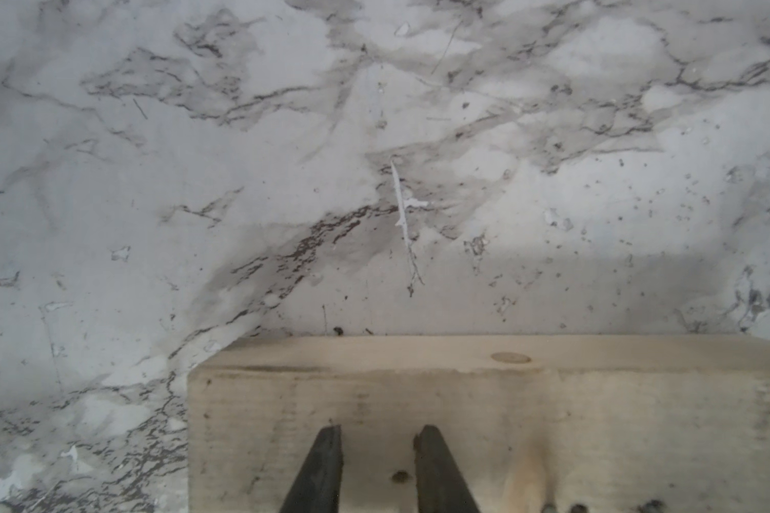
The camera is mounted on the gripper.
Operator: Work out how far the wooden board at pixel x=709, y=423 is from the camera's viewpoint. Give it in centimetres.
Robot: 8.2 cm
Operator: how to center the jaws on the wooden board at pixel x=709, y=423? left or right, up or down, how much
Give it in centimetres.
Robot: right: 8.0 cm, then up: 1.5 cm
